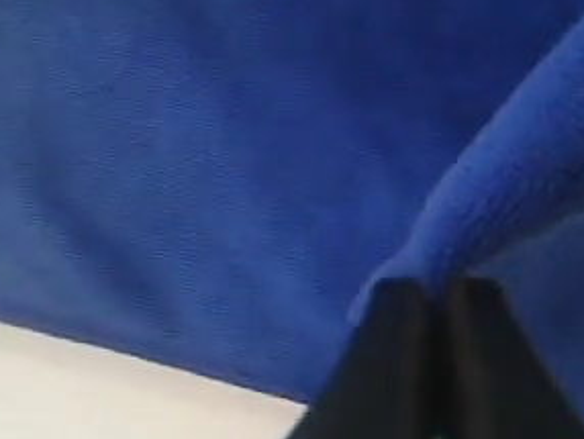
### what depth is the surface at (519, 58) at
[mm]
Its depth is about 233 millimeters.

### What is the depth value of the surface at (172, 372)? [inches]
It's 10.8 inches away.

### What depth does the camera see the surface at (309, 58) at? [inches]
It's about 9.8 inches away.

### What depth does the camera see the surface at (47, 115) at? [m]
Its depth is about 0.274 meters.

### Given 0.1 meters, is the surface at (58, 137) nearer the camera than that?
no

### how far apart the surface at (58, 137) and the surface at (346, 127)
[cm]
My estimate is 7.8 centimeters.

